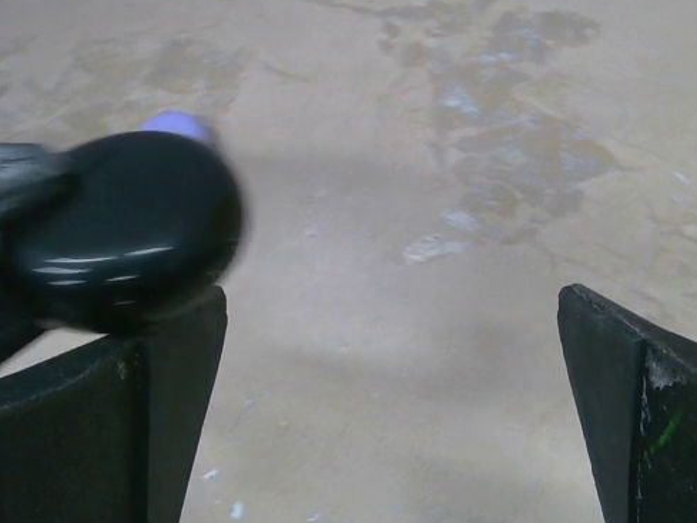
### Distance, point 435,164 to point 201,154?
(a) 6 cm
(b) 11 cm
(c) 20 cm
c

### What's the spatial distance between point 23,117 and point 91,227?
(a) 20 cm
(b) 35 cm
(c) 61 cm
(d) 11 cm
b

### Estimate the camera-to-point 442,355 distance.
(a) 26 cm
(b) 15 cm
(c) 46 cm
a

